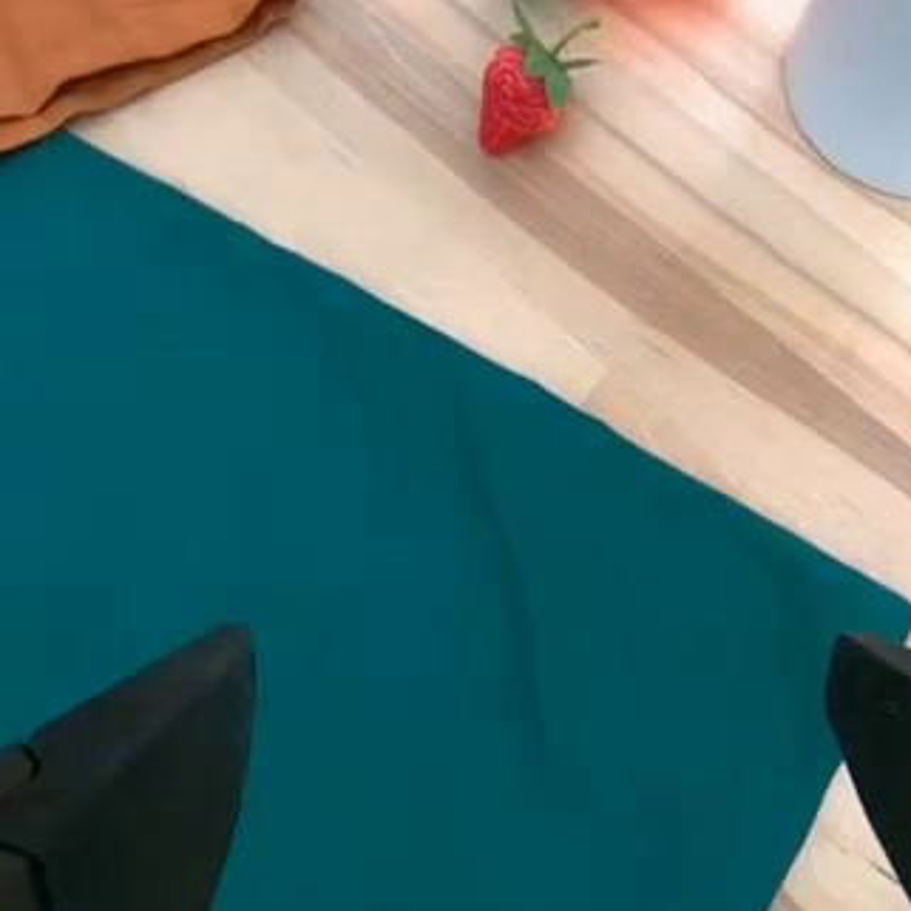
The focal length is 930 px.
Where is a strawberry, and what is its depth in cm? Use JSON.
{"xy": [526, 89], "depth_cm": 30.3}
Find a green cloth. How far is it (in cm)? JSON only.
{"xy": [92, 438], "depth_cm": 30.5}
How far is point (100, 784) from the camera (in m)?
0.068
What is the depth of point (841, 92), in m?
0.297
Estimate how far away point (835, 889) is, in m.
0.268
